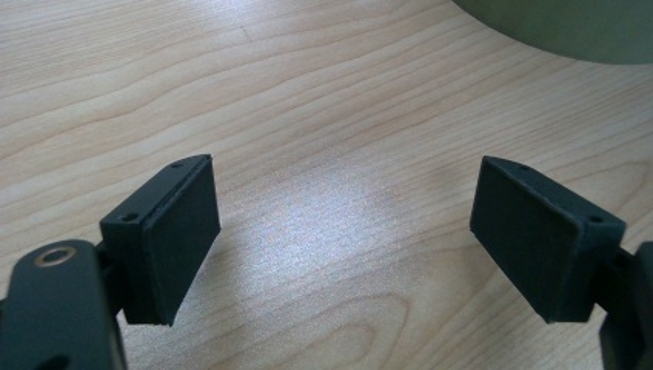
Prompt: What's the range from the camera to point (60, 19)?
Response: It's roughly 15.8 cm from the lens.

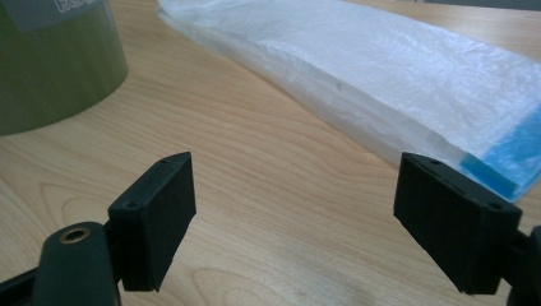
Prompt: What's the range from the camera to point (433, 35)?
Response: It's roughly 32.4 cm from the lens.

